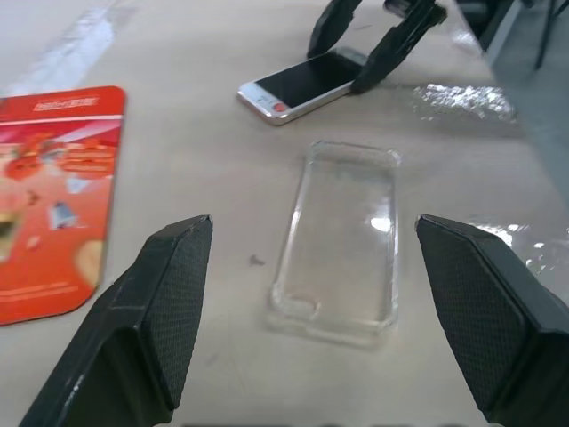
**Question:** Estimate the distance between the camera and pixel column 116, row 160.
1: 0.107 metres 2: 0.049 metres 3: 0.023 metres 4: 0.232 metres
**Answer:** 4

**Question:** Find the distance between pixel column 324, row 183 and the camera.
1: 0.395 metres 2: 0.221 metres
**Answer:** 2

**Question:** Find the distance between pixel column 103, row 132 and pixel column 324, row 183.
1: 0.159 metres 2: 0.082 metres
**Answer:** 1

**Question:** Report the depth value at pixel column 148, row 111.
1: 0.048 metres 2: 0.085 metres 3: 0.150 metres 4: 0.264 metres
**Answer:** 4

**Question:** the depth at pixel column 103, row 132?
1: 0.123 metres 2: 0.244 metres
**Answer:** 2

**Question:** What's the camera's distance to pixel column 348, row 20?
1: 0.165 metres 2: 1.045 metres 3: 0.565 metres 4: 0.305 metres
**Answer:** 4

**Question:** Please verify whether the lens is less than 0.081 metres from pixel column 364, row 260.
1: Yes 2: No
**Answer:** 2

